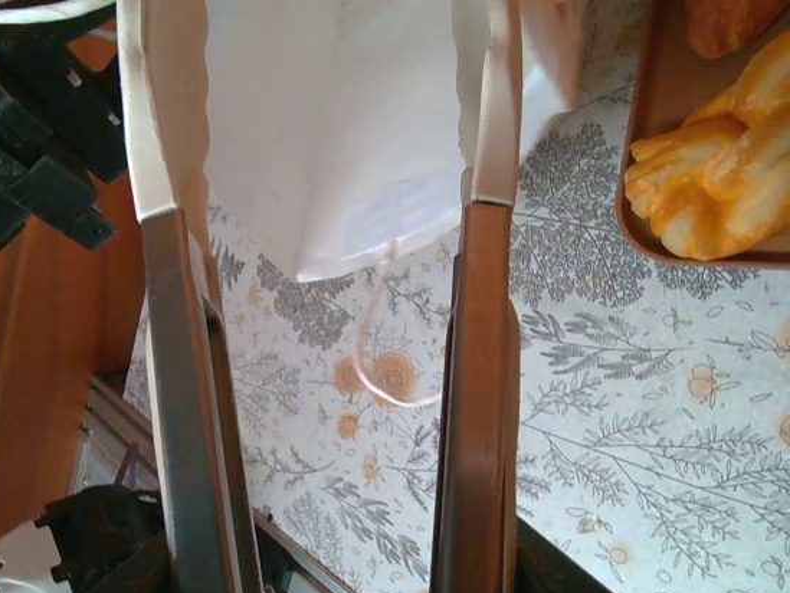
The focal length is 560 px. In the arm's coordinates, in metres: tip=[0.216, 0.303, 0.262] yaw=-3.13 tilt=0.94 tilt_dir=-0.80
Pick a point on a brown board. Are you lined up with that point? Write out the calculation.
Brown board: pixel (677, 79)
Going straight down, the gripper lands at: (343, 538)
Gap right in the image ≈ 0.017 m
Gap up in the image ≈ 0.196 m
Image right, in the arm's axes = (cos(yaw), sin(yaw)) = (cos(-3.13), sin(-3.13)) = (-1.000, -0.012)
Image up, in the arm's axes = (-sin(yaw), cos(yaw)) = (0.012, -1.000)
Move = gap right * image right + gap up * image up = 0.017 * (-1.000, -0.012) + 0.196 * (0.012, -1.000) = (-0.015, -0.196) m
Target = tip + move = (0.216, 0.303) + (-0.015, -0.196) = (0.201, 0.107) m
Length of the move = sqrt((-0.015)^2 + (-0.196)^2) = 0.197 m
Lined up (within 0.02 m)? 0.197 >= 0.02, so no
